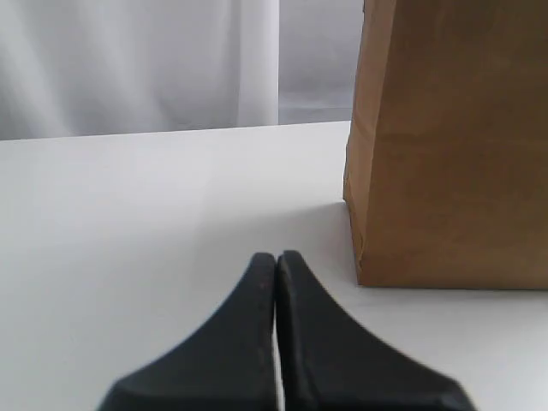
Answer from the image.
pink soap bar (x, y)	No pink soap bar in this image
range to the surface at (46, 342)	33cm
range to the surface at (375, 71)	31cm
